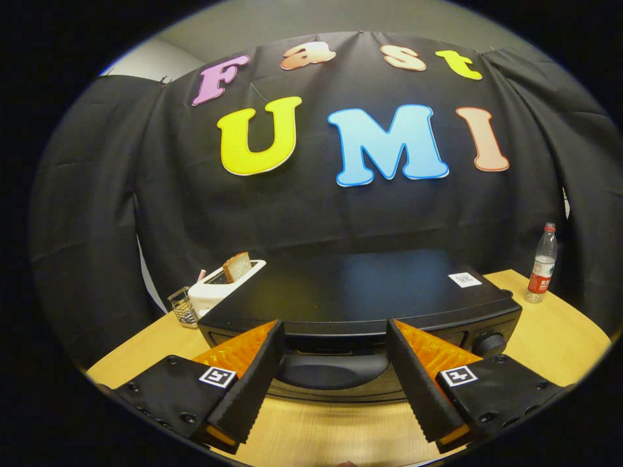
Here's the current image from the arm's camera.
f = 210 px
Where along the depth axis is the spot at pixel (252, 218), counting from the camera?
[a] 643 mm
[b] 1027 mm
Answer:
[a]
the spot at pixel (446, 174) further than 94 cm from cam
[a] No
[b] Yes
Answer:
[a]
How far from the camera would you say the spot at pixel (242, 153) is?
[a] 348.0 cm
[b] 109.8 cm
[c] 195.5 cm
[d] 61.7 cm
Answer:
[d]
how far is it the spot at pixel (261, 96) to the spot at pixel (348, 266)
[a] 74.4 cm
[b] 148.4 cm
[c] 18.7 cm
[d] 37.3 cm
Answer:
[a]
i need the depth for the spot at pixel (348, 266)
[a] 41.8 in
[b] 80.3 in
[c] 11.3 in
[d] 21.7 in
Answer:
[c]
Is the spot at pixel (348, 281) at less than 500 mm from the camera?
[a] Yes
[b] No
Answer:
[a]
